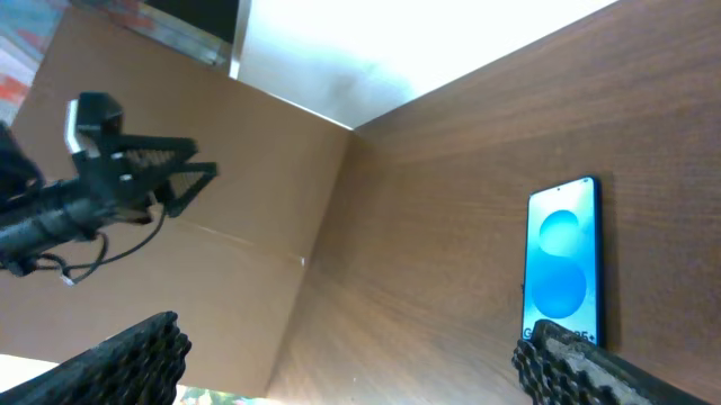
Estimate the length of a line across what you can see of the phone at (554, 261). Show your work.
Actual span ≈ 7.1 cm
Edges: (526, 261), (601, 261)
Apparent span = 601 - 526 = 75 px
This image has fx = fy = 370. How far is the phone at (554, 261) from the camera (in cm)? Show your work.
Depth = focal length * actual span / apparent span = 370 * 7.1 / 75 = 35.0 cm
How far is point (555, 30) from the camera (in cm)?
45.7
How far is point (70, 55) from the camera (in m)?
0.824
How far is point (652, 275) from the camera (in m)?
0.271
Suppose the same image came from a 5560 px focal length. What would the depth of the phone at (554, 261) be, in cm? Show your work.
Depth = focal length * actual span / apparent span = 5560 * 7.1 / 75 = 526.3 cm
